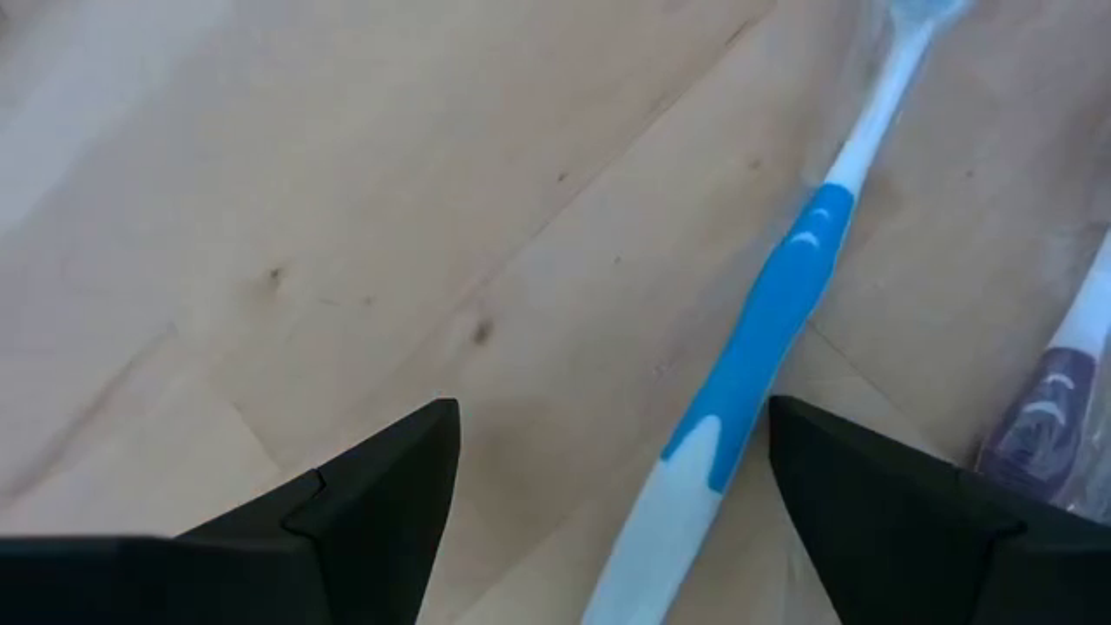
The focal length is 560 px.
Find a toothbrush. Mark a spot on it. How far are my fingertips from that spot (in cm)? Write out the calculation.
Where the fingertips would meet: pixel (612, 416), depth ~ 11.0 cm
Toothbrush: pixel (677, 504), depth ~ 9.5 cm
Forward = object depth - fingertip depth = 9.5 - 11.0 = -1.5 cm
Right of the fingertips ~ 1.0 cm
Down from the fingertips ~ 1.3 cm
Straight-line distance = sqrt(forward**2 + right**2 + down**2) = sqrt((-1.5)**2 + 1.0**2 + 1.3**2) = 2.2 cm
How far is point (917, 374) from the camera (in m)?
0.096
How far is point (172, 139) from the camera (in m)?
0.123
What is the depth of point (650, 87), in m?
0.104
